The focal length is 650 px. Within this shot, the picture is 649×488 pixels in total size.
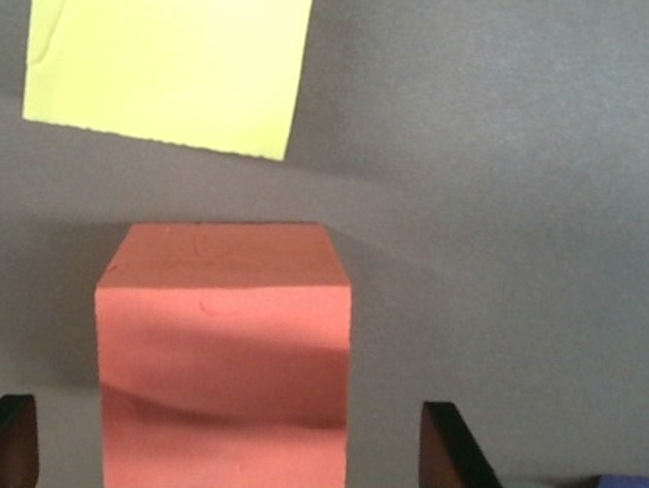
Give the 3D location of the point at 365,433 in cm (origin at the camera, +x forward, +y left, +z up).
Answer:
(24.1, -1.4, -6.7)

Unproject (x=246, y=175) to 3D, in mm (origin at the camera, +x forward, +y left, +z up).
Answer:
(207, 25, 22)

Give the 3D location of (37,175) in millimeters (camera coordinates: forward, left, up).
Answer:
(198, 91, 21)

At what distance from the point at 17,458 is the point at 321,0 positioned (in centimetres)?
14.8

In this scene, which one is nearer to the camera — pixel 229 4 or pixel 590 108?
pixel 229 4

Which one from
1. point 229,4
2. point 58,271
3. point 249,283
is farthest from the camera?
point 58,271

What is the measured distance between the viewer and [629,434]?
256 millimetres

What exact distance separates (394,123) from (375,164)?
0.047 ft

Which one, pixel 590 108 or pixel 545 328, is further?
pixel 545 328

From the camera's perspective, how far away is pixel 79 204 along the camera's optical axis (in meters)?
0.203

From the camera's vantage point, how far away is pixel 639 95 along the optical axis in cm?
21.8

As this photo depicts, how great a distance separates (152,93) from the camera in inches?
5.47

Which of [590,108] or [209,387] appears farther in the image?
[590,108]

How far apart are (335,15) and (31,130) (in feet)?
0.331

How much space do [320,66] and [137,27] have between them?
77 mm

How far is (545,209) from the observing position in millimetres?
225

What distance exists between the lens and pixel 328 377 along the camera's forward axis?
167 mm

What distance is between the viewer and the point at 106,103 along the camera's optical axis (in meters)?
0.138

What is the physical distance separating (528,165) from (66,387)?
17.3 centimetres

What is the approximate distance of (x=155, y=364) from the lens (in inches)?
6.24

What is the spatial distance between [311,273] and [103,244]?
79mm

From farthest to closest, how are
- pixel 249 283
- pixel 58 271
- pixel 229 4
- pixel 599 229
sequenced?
pixel 599 229 → pixel 58 271 → pixel 249 283 → pixel 229 4

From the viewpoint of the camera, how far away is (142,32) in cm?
13.5
